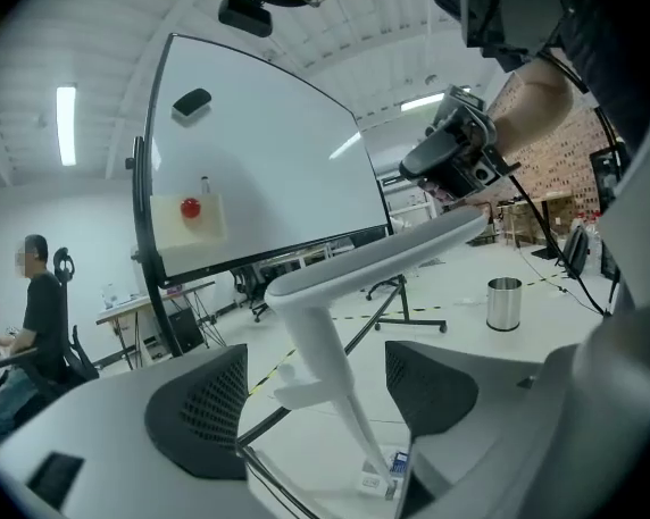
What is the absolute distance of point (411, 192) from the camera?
2.96 meters

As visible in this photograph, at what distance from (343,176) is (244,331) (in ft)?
6.78

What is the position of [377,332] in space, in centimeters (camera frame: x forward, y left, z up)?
(134.9, -44.3, -60.7)

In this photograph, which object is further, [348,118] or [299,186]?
[348,118]

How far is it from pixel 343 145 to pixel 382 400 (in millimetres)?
1368

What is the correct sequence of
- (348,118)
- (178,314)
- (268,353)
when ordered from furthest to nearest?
(178,314) > (268,353) > (348,118)

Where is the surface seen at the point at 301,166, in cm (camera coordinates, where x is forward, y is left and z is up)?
(57.3, 8.2, 33.9)

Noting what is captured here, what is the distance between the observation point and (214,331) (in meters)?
2.08

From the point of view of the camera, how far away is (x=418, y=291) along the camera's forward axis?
6.163ft

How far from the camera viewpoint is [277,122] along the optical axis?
511mm

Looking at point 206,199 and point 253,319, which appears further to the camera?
point 253,319

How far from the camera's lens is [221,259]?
0.34m

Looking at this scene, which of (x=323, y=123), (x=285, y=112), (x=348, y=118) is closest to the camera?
(x=285, y=112)

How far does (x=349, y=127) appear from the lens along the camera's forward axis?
964 mm

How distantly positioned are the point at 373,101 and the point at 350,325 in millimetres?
3403

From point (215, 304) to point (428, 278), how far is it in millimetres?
3472

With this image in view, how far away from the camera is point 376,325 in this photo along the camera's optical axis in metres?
1.38

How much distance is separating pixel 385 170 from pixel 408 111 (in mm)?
1338

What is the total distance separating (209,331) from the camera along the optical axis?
83.22 inches

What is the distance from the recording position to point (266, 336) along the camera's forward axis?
1.71 m

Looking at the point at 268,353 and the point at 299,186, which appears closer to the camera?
the point at 299,186

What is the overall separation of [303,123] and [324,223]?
0.47 m

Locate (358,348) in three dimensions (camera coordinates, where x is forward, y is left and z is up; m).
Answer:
(1.211, -0.257, -0.670)
